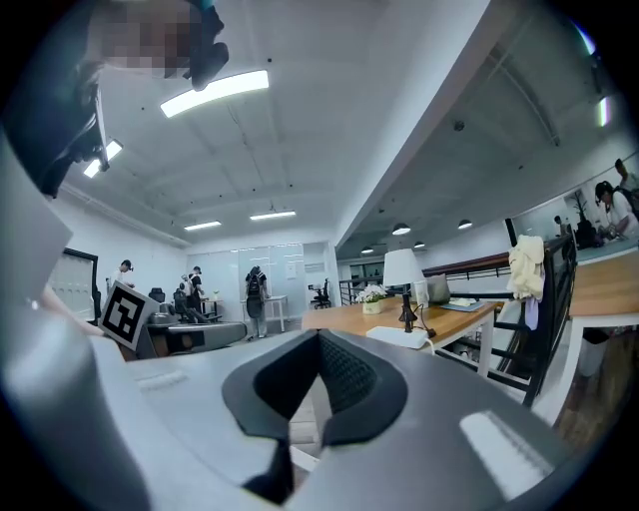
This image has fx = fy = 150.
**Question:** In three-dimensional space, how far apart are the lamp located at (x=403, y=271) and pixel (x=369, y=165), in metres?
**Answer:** About 1.939 m, straight-line.

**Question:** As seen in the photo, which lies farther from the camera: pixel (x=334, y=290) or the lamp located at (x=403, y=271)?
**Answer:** It's pixel (x=334, y=290).

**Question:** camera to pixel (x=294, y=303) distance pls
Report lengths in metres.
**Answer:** About 4.358 m.

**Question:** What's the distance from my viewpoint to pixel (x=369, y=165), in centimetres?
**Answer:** Around 195.6 cm.

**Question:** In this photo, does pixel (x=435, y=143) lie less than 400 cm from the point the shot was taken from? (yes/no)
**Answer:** Yes

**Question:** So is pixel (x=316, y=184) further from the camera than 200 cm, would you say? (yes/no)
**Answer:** Yes

